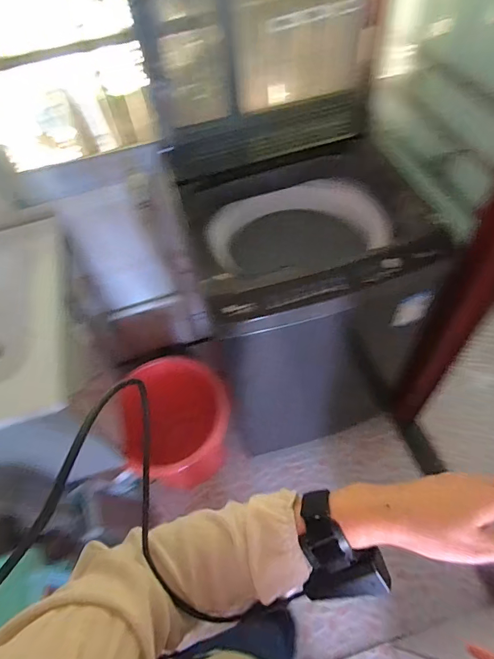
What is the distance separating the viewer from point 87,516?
1.11m

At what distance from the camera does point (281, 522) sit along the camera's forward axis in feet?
1.07

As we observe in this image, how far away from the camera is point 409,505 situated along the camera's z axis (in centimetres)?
31.5

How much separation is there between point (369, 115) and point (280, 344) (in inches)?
30.12

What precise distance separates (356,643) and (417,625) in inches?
9.16

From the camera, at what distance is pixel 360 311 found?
1367 mm

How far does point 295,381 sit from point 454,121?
37.03 inches

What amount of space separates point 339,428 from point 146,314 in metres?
0.91

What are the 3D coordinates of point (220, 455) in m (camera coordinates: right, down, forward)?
(-0.097, 0.465, 1.458)

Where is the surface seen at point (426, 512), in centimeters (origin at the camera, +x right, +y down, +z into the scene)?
(14.1, 14.3, 31.0)

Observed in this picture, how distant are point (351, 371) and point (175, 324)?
0.79m

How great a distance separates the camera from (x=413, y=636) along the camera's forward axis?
1.24 meters

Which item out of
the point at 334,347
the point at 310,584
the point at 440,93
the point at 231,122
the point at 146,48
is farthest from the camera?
the point at 334,347

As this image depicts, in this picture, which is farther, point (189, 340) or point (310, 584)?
point (189, 340)

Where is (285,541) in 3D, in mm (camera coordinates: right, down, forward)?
(31, 171, 318)

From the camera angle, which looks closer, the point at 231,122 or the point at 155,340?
the point at 231,122

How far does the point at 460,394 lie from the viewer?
1.70 meters

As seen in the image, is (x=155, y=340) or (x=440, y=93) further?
(x=155, y=340)

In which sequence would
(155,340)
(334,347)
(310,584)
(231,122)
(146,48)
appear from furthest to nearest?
1. (155,340)
2. (334,347)
3. (231,122)
4. (146,48)
5. (310,584)

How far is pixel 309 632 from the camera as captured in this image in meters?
1.18

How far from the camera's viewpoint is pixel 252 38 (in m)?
1.11

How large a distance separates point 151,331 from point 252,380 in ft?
1.74

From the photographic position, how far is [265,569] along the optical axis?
0.32m
